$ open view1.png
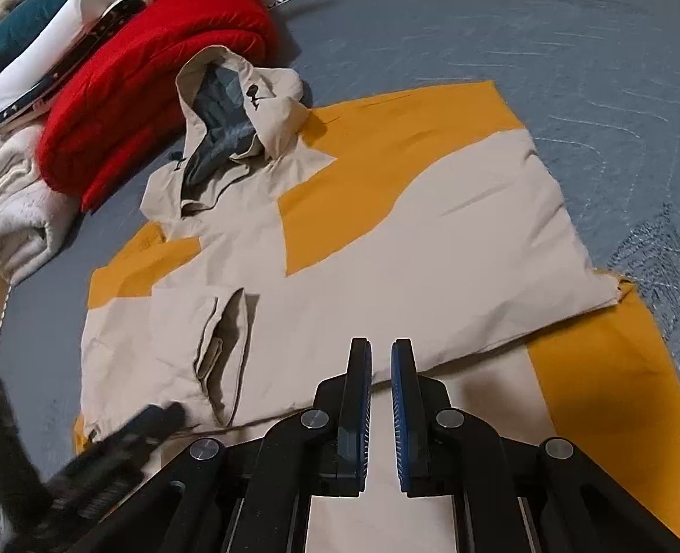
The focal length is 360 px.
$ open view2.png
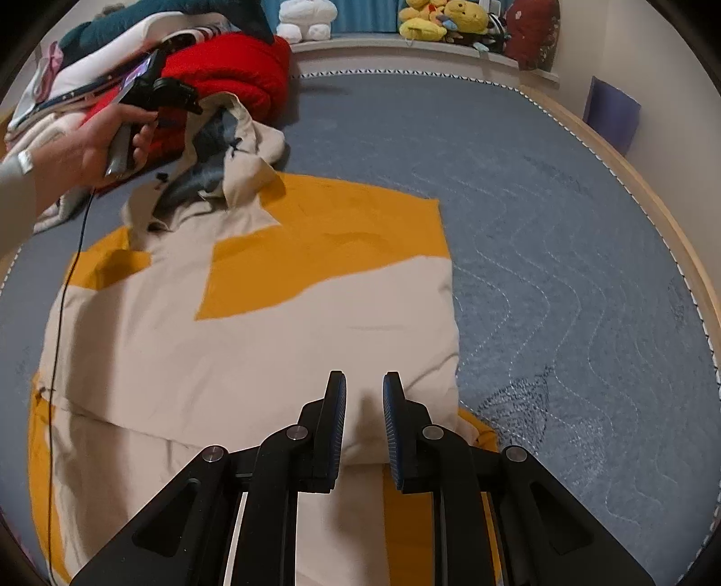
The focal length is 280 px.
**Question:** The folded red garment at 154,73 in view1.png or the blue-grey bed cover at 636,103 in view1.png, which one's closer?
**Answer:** blue-grey bed cover

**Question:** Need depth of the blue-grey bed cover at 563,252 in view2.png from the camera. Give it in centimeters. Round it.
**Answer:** 29

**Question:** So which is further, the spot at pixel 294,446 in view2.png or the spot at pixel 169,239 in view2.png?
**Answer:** spot at pixel 169,239 in view2.png

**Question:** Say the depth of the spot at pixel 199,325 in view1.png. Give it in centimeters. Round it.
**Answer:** 27

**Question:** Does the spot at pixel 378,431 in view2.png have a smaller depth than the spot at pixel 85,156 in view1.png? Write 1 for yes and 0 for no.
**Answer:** 1

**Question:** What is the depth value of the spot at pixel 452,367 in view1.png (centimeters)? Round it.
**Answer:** 22

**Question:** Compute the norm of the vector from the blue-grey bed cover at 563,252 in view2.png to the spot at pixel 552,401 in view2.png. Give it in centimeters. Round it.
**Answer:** 20

